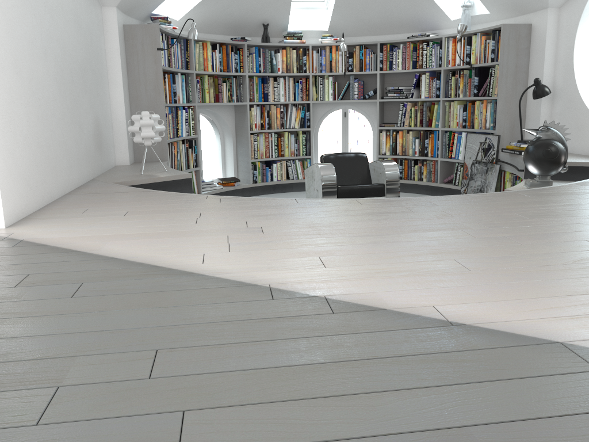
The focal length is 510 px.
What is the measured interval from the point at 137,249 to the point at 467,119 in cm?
525

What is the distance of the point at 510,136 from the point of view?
5.80 m

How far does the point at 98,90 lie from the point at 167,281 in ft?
10.8

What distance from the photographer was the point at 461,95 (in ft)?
20.8

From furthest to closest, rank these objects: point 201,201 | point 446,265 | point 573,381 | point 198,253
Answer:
1. point 201,201
2. point 198,253
3. point 446,265
4. point 573,381

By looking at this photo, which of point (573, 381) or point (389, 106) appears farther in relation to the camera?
point (389, 106)

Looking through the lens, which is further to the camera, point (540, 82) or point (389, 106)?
point (389, 106)

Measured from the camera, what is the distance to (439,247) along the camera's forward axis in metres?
1.99

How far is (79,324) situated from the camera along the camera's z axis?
1360 millimetres

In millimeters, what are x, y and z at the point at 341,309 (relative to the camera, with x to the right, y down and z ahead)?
(131, 289, 1420)

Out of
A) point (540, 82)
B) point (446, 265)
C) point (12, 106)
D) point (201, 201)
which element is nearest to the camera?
point (446, 265)

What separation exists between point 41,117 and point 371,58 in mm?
4936

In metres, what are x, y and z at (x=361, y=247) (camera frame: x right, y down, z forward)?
(0.27, 0.16, 2.02)

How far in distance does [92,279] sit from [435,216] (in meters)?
1.62

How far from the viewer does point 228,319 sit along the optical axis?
1368 mm

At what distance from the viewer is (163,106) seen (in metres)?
5.22

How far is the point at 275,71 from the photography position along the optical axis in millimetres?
6975

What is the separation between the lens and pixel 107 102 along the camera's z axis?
4.76 m

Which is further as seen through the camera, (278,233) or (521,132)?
(521,132)

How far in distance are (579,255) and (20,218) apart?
2602 mm

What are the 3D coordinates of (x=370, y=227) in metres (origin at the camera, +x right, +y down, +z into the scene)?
(0.35, 0.10, 2.34)

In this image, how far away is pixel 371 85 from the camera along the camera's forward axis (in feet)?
24.1

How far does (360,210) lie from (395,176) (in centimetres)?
254
